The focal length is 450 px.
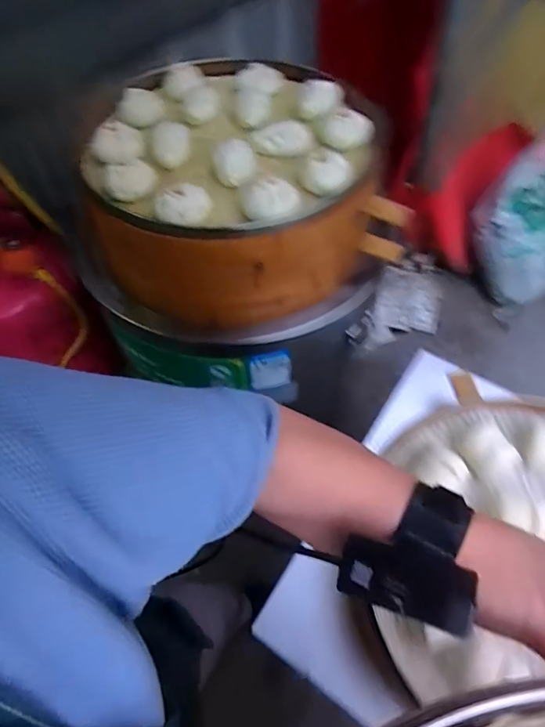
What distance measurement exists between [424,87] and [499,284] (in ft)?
2.347

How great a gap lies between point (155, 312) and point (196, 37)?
31.88 inches

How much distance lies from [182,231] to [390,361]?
1.166m

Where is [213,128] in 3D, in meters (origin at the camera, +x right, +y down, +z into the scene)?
(-0.103, -0.407, 0.788)

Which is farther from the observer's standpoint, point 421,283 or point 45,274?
point 421,283

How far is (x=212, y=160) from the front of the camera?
66.6cm

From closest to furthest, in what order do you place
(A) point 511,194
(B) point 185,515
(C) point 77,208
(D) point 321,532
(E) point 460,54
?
1. (B) point 185,515
2. (D) point 321,532
3. (C) point 77,208
4. (E) point 460,54
5. (A) point 511,194

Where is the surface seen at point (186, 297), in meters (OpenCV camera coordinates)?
(-0.137, -0.106, 0.725)

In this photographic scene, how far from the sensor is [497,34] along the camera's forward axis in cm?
121.0

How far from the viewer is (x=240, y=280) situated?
687mm

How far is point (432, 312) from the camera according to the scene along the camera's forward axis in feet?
5.377

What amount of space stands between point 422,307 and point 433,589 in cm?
150.8

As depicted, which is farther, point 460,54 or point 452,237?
point 452,237

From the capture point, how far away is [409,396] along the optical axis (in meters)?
0.850

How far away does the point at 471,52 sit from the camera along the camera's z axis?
1235 mm

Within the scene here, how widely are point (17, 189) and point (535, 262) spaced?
1587mm

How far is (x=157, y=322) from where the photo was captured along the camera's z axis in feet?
2.556

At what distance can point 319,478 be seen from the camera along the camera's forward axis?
0.293 meters

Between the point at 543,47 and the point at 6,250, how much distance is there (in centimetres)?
147.6

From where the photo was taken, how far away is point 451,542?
0.260m

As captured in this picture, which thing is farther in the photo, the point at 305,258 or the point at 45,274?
the point at 45,274

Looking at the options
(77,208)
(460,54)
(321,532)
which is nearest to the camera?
(321,532)

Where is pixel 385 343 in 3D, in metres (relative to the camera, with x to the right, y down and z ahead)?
(0.402, -0.071, 1.614)
